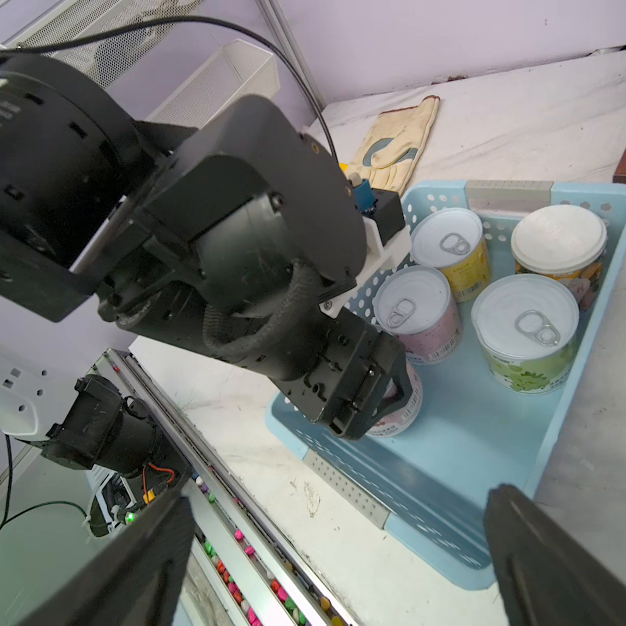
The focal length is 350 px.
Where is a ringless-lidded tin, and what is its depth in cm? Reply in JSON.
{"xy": [559, 240], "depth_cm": 28.3}
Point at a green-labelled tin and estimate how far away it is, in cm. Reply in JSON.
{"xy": [525, 333], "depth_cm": 26.9}
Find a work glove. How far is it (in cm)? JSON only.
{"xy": [393, 145], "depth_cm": 59.2}
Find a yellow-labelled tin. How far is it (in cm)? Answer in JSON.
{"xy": [452, 253], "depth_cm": 34.8}
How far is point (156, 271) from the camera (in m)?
0.145
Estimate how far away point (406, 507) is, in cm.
28.0
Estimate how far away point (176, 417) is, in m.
0.505
